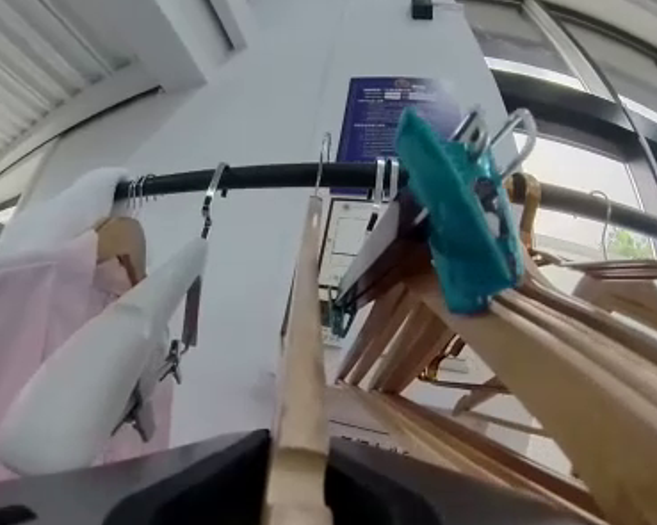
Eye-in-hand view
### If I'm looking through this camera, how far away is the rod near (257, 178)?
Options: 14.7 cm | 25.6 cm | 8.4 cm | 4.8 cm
25.6 cm

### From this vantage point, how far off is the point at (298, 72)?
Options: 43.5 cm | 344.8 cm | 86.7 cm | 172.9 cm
86.7 cm

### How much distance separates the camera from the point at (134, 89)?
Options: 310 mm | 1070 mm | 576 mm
1070 mm

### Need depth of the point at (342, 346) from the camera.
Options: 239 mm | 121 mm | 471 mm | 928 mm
471 mm

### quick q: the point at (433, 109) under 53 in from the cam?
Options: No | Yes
Yes

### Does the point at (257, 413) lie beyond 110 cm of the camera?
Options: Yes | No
No

